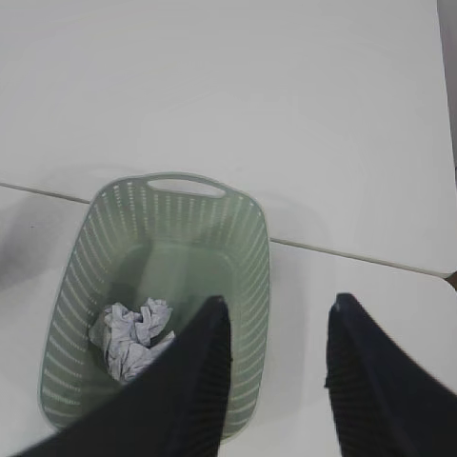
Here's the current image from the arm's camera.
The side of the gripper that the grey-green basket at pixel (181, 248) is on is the left.
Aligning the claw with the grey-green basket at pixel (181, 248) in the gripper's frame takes 9.2 centimetres left and 15.6 centimetres down.
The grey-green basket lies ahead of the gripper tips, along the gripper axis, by 31.6 centimetres.
